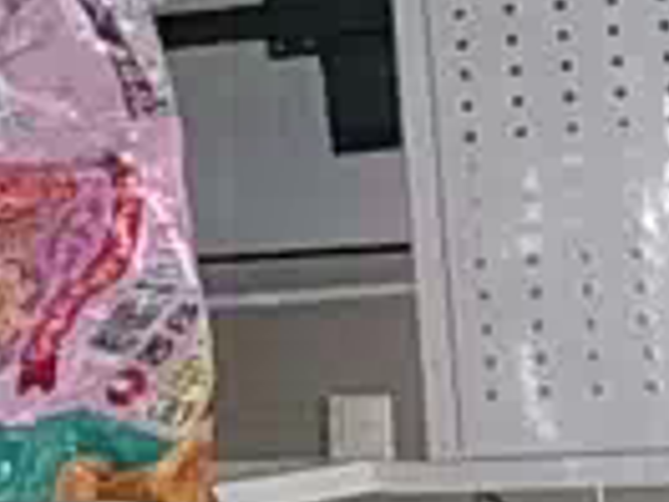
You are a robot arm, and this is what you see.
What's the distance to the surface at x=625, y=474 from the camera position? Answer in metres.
0.55 metres
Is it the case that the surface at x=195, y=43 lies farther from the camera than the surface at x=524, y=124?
Yes
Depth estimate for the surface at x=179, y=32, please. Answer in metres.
1.50 metres
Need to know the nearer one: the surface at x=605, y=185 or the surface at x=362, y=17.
The surface at x=605, y=185
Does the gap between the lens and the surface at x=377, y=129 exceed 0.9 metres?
Yes
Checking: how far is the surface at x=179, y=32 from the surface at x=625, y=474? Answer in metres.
1.09 metres
